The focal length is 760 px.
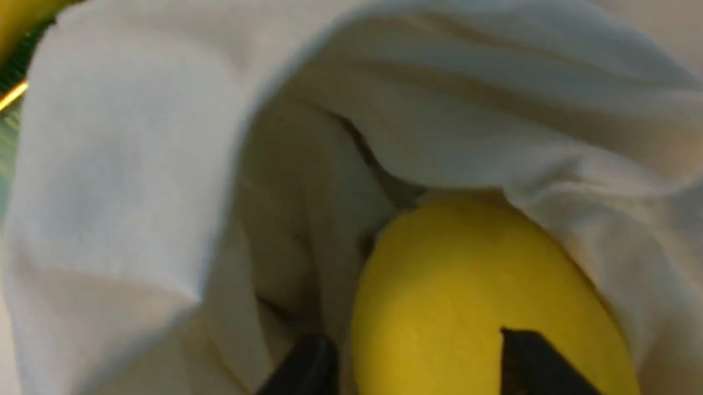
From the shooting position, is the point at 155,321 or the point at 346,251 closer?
the point at 155,321

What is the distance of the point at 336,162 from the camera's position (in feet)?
0.720

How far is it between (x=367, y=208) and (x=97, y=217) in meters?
0.084

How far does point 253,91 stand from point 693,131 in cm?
11.9

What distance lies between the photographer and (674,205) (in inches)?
7.36

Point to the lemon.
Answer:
(443, 296)

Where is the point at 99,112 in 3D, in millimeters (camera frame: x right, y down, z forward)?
(-54, -18, 167)

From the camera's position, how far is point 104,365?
0.158 meters

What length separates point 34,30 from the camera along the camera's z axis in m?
0.228

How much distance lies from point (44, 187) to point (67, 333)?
0.105ft

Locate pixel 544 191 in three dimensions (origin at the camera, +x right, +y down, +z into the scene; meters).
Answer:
(0.049, -0.001, 0.192)

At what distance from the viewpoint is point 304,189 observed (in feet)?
0.729

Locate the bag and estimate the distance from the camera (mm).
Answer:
(172, 128), 161 mm

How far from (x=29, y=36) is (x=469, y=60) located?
0.430 feet

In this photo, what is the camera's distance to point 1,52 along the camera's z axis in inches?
8.84

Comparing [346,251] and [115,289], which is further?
[346,251]

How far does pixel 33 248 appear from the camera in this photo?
167 mm

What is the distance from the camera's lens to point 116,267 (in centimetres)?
16.4
